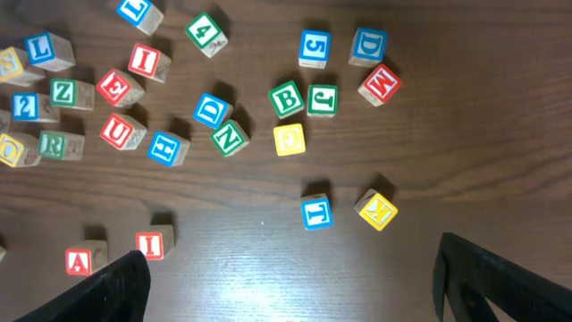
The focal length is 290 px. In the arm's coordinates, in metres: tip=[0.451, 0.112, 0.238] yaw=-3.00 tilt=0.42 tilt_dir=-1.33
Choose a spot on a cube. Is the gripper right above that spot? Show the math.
Cube: pixel (206, 34)
Spot straight below the gripper: (294, 188)
Gap right in the picture ≈ -0.093 m
Gap up in the picture ≈ 0.166 m
Picture right, in the arm's axes = (cos(yaw), sin(yaw)) = (cos(-3.00), sin(-3.00)) = (-0.990, -0.141)
Picture up, in the arm's axes = (-sin(yaw), cos(yaw)) = (0.141, -0.990)
Move = gap right * picture right + gap up * picture up = -0.093 * (-0.990, -0.141) + 0.166 * (0.141, -0.990) = (0.115, -0.151) m
New position = tip + move = (0.451, 0.112) + (0.115, -0.151) = (0.566, -0.039) m
Distance to move = sqrt(0.115^2 + (-0.151)^2) = 0.190 m
Lined up (within 0.02 m)? 0.190 >= 0.02, so no
